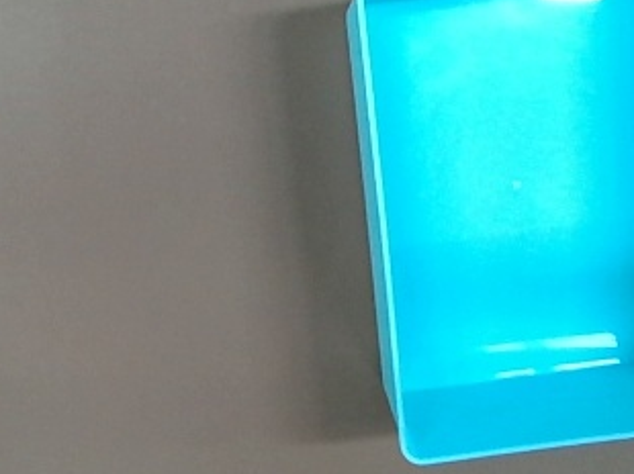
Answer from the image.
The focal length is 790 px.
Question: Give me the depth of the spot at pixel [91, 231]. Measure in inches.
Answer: 23.0 in

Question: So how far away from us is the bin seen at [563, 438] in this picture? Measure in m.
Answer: 0.558 m

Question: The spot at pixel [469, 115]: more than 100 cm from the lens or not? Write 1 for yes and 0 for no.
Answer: 0

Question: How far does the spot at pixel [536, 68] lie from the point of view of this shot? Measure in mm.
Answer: 605 mm

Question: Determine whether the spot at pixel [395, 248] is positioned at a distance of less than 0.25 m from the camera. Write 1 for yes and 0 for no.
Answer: 0

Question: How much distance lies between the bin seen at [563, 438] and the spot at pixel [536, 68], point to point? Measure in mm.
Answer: 262 mm

